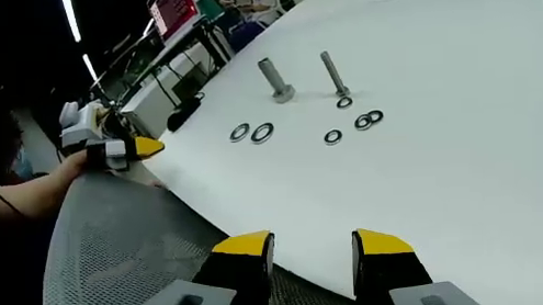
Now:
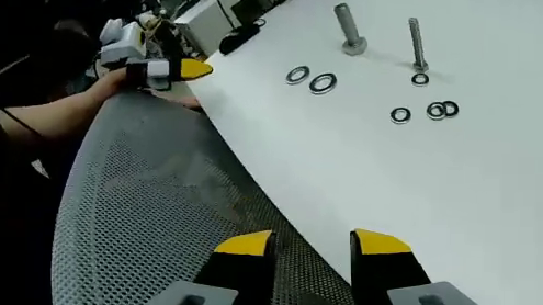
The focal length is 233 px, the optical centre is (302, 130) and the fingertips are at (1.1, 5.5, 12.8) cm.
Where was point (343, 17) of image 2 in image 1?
[267, 69]
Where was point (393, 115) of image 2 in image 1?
[327, 139]
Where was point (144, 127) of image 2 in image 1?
[112, 209]
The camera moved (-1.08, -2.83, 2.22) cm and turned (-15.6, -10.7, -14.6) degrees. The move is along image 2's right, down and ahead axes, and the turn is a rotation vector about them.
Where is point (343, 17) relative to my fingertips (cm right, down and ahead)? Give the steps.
In image 1: (267, 69)
Lens distortion: too large to triangulate
Depth ≈ 25.6 cm
Right of the camera ≈ 5.0 cm
Down from the camera ≈ -13.9 cm
Offset = (right, down, depth) − fingertips = (5.0, -13.9, 25.6) − (1.1, 5.5, 12.8) = (3.9, -19.4, 12.8) cm
Between the fingers? no
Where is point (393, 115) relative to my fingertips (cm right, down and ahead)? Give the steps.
In image 1: (327, 139)
Lens distortion: small
Corrected for the turn = (327, 139) rotated by (15.6, 10.7, 14.6) degrees = (378, 87)
Shift in y = 87 − 115 = -28 px
Pixels from centre = 87 − 130 = -43 px
Depth = (focal length × move down − pixels from centre × move ahead) ÷ shift = (233 × (-2.83) − (-43) × 2.22) ÷ (-28) = (-659.39 − (-95.46)) ÷ (-28) = -563.93 ÷ (-28) = 20.1 cm
Right of the camera ≈ 8.3 cm
Down from the camera ≈ -1.4 cm
Offset = (right, down, depth) − fingertips = (8.3, -1.4, 20.1) − (1.1, 5.5, 12.8) = (7.2, -6.9, 7.3) cm
Between the fingers? no
